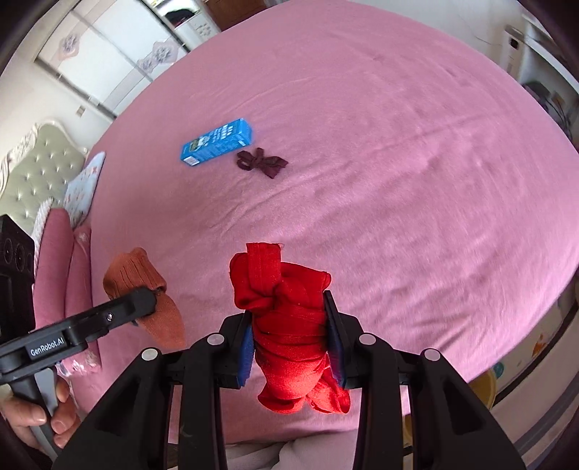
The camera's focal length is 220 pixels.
Answer this for the image: point (368, 207) closer to the camera than point (412, 307)?
Nope
Answer this for the image: point (118, 320) closer to the camera than point (377, 263)?
Yep
Answer this for the image: point (253, 128) closer to the camera than point (351, 280)?
Nope
What's the z-distance of point (203, 107) from the camera?
56.5 centimetres
Estimate how far point (351, 280) lies from point (377, 263) in the physical scene.
4.2 centimetres
Between point (203, 107) and point (368, 207), how far is it?
59.2 centimetres
